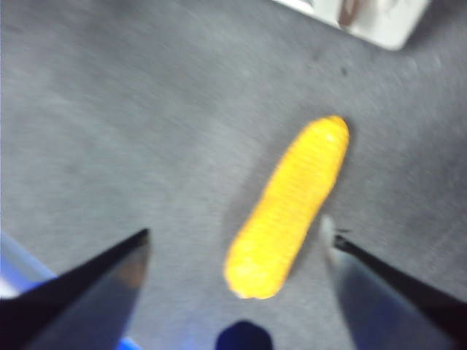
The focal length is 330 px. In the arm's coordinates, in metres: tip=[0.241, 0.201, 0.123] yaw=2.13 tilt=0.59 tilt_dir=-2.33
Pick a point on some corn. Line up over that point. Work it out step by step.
Corn: at (289, 200)
Where the gripper would land: (257, 238)
Offset right in the image ~ 0.020 m
Offset up in the image ~ 0.025 m
Image right, in the arm's axes = (cos(yaw), sin(yaw)) = (cos(2.13), sin(2.13)) = (-0.531, 0.848)
Image up, in the arm's axes = (-sin(yaw), cos(yaw)) = (-0.848, -0.531)
Move = offset right * image right + offset up * image up = 0.020 * (-0.531, 0.848) + 0.025 * (-0.848, -0.531) = (-0.032, 0.004) m
Goal = tip + move = (0.241, 0.201) + (-0.032, 0.004) = (0.209, 0.205) m
Length of the move = sqrt((-0.032)**2 + 0.004**2) = 0.032 m
Lined up before moving (within 0.02 m)? 0.032 >= 0.02, so no
